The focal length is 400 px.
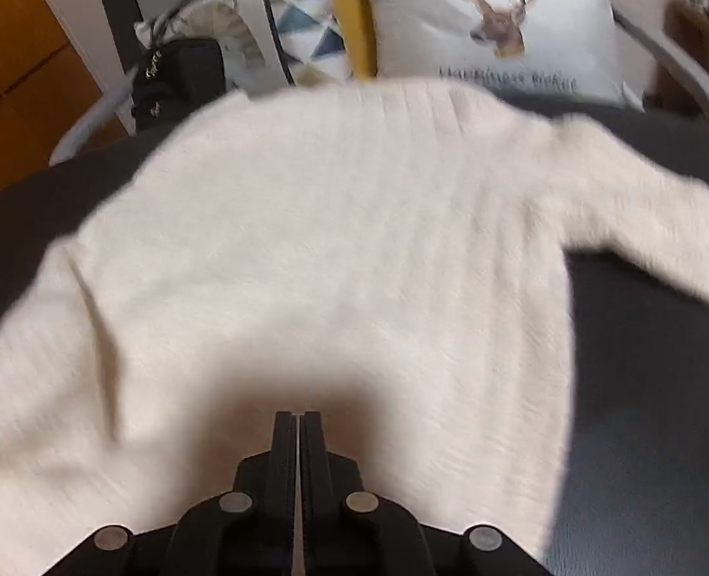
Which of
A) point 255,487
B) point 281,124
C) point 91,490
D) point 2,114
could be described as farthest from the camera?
point 2,114

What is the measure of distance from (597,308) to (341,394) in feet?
0.440

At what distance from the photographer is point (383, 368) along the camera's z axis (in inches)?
6.02

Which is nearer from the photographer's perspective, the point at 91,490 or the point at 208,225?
the point at 91,490

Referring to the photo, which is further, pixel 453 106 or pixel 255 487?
pixel 453 106

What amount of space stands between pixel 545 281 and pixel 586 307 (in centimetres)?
3.0

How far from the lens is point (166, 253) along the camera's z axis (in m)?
0.224

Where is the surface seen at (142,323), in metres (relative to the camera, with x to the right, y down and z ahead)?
(-0.110, 0.017, 0.187)

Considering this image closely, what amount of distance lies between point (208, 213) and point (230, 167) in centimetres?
4.8

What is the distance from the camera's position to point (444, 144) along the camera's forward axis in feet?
0.795

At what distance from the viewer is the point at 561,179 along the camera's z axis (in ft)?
0.691

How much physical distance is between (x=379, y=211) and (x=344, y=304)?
2.57 inches

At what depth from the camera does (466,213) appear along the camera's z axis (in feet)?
0.667

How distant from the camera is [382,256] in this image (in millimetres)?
196

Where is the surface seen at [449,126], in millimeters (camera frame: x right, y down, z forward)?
(67, -110, 253)

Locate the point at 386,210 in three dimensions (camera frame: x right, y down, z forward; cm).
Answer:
(1.8, -4.3, 21.8)

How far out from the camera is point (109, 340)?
0.598ft

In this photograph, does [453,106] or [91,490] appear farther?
[453,106]

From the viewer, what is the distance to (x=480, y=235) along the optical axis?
192 millimetres

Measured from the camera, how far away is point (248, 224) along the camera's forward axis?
22.8 cm

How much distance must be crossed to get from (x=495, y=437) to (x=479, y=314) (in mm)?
54

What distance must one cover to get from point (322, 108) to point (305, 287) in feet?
0.566

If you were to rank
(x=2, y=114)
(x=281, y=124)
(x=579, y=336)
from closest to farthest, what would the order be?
(x=579, y=336) → (x=281, y=124) → (x=2, y=114)
